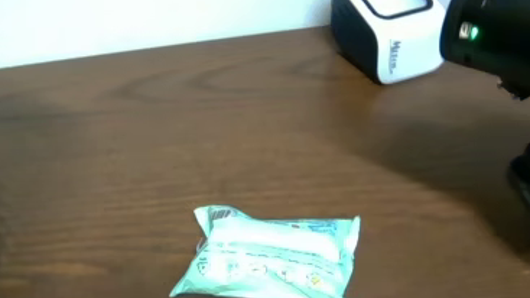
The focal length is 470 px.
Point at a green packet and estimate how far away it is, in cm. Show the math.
Pixel: (275, 261)
Opposite edges: (198, 251), (353, 263)
Size in the image = sqrt((353 - 198)^2 + (263 - 251)^2) = 155 px
True size: about 10.8 cm
Depth = focal length * true size / size in the image = 470 * 10.8 / 155 = 32.7 cm
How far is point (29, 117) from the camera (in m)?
0.502
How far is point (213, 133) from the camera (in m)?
0.456
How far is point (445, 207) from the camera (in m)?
0.366
